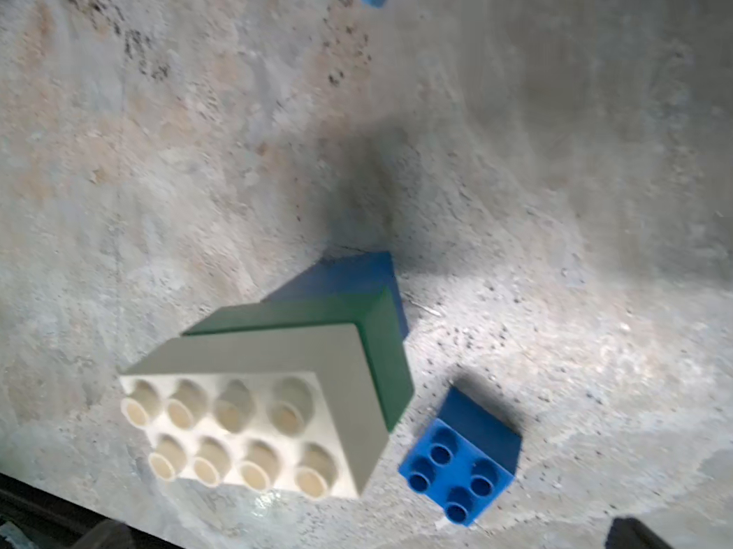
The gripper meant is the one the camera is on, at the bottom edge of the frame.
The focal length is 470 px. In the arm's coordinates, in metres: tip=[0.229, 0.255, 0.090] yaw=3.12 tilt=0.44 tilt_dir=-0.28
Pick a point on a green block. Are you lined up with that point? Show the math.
Green block: pixel (393, 372)
Going straight down, the gripper lands at: (464, 347)
Gap right in the picture ≈ -0.008 m
Gap up in the picture ≈ 0.015 m (as if seen from straight overhead; perspective puts the point's pixel below the landing spot)
Picture right, in the arm's axes = (cos(yaw), sin(yaw)) = (cos(3.12), sin(3.12)) = (-1.000, 0.022)
Picture up, in the arm's axes = (-sin(yaw), cos(yaw)) = (-0.022, -1.000)
Move = gap right × picture right + gap up × picture up = -0.008 × (-1.000, 0.022) + 0.015 × (-0.022, -1.000) = (0.008, -0.015) m
Target = tip + move = (0.229, 0.255) + (0.008, -0.015) = (0.237, 0.240) m
Length of the move = √(0.008² + (-0.015)²) = 0.017 m
Lined up (within 0.02 m)? 0.017 < 0.02, so yes
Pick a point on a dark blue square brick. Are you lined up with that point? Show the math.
Dark blue square brick: pixel (458, 468)
Going straight down, the gripper lands at: (464, 347)
Gap right in the picture ≈ 0.005 m
Gap up in the picture ≈ -0.034 m
Picture right, in the arm's axes = (cos(yaw), sin(yaw)) = (cos(3.12), sin(3.12)) = (-1.000, 0.022)
Picture up, in the arm's axes = (-sin(yaw), cos(yaw)) = (-0.022, -1.000)
Move = gap right × picture right + gap up × picture up = 0.005 × (-1.000, 0.022) + (-0.034) × (-0.022, -1.000) = (-0.004, 0.034) m
Target = tip + move = (0.229, 0.255) + (-0.004, 0.034) = (0.225, 0.289) m
Length of the move = √((-0.004)² + 0.034²) = 0.034 m
Lined up (within 0.02 m)? 0.034 ≥ 0.02, so no
